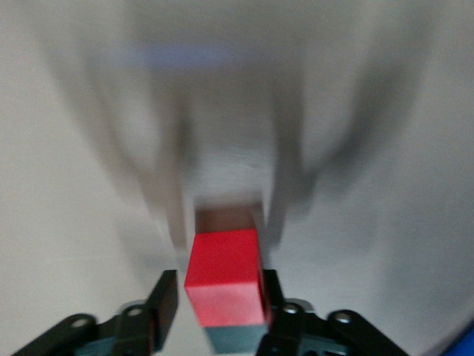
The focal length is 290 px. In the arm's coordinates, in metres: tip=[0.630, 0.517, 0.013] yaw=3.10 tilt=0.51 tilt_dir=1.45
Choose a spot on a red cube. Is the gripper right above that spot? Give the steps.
Red cube: pixel (223, 283)
Spot straight below the gripper: (220, 283)
Offset right in the picture ≈ 0.004 m
Offset up in the picture ≈ 0.025 m
Picture right, in the arm's axes = (cos(yaw), sin(yaw)) = (cos(3.10), sin(3.10)) = (-0.999, 0.042)
Picture up, in the arm's axes = (-sin(yaw), cos(yaw)) = (-0.042, -0.999)
Move = offset right · picture right + offset up · picture up = 0.004 · (-0.999, 0.042) + 0.025 · (-0.042, -0.999) = (-0.005, -0.025) m
Target = tip + move = (0.630, 0.517) + (-0.005, -0.025) = (0.625, 0.492) m
Length of the move = √((-0.005)² + (-0.025)²) = 0.025 m
Lined up (within 0.02 m)? 0.025 ≥ 0.02, so no
